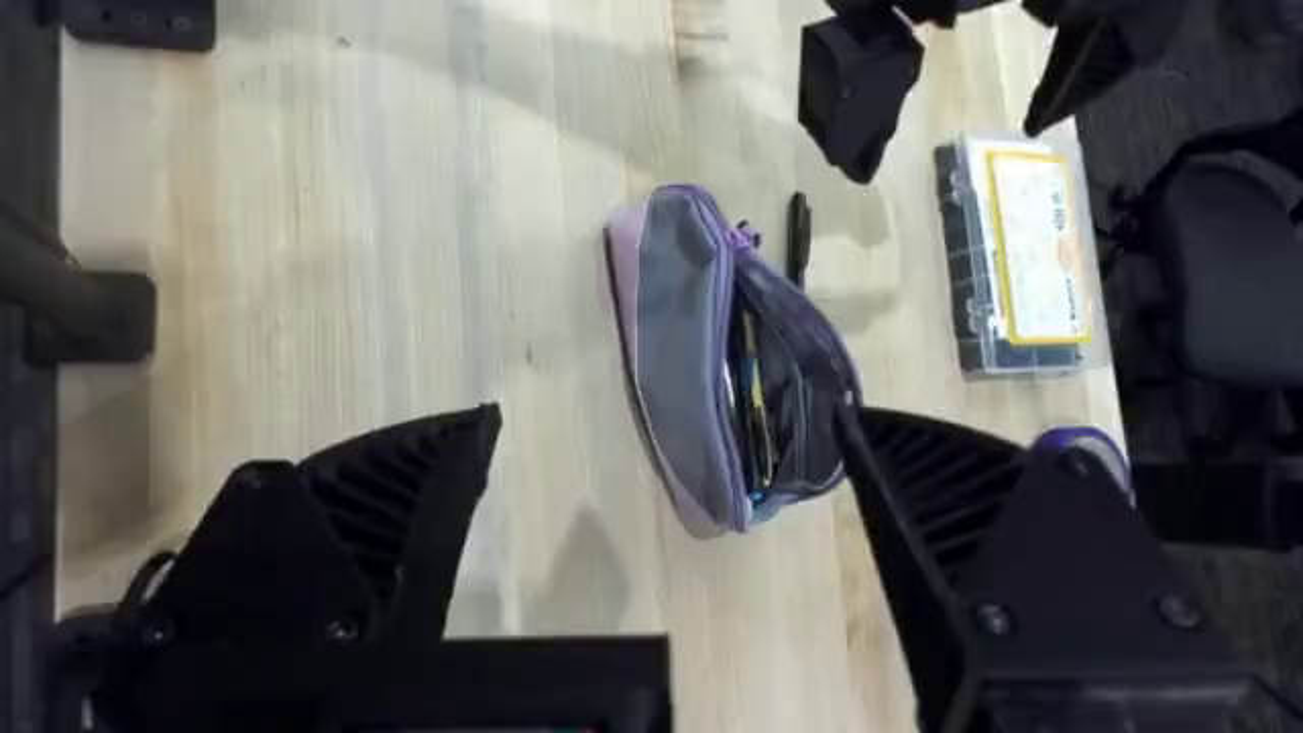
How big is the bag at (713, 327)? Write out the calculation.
True size: about 21.4 cm
Edge pixels: (651, 194), (795, 502)
Size in the image = sqrt((795 - 651)^2 + (502 - 194)^2) = 340 px
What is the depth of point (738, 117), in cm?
55.0
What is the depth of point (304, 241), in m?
0.43
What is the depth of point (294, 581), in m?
0.11
